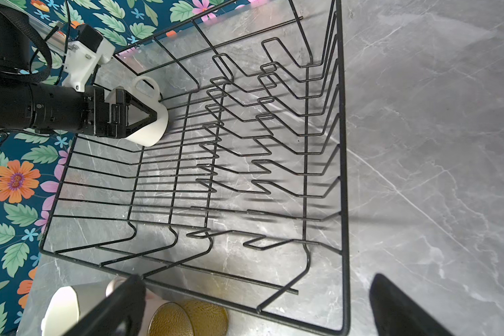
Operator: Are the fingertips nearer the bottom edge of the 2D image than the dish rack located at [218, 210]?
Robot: yes
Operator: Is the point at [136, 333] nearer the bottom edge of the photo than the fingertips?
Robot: yes
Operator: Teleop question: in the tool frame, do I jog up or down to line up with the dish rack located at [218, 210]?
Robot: down
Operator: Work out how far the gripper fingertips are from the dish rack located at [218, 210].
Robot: 26.0cm
